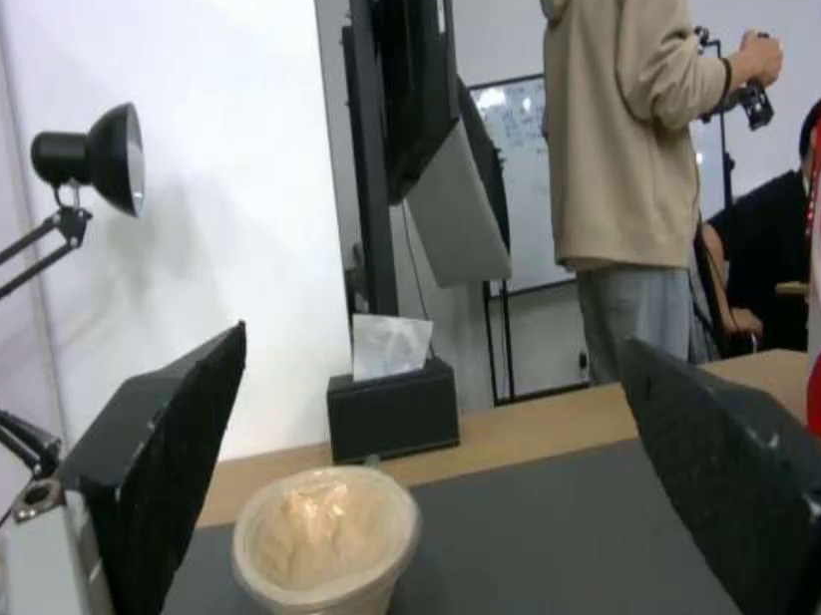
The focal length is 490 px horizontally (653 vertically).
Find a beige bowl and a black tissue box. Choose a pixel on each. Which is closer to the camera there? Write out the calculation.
Beige bowl: pixel (325, 538), depth ≈ 47.5 cm
Black tissue box: pixel (395, 416), depth ≈ 74.7 cm
Depths: 47.5 < 74.7
Closer: beige bowl
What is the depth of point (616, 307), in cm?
130.2
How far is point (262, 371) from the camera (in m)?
0.899
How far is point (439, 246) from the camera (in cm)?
216.4
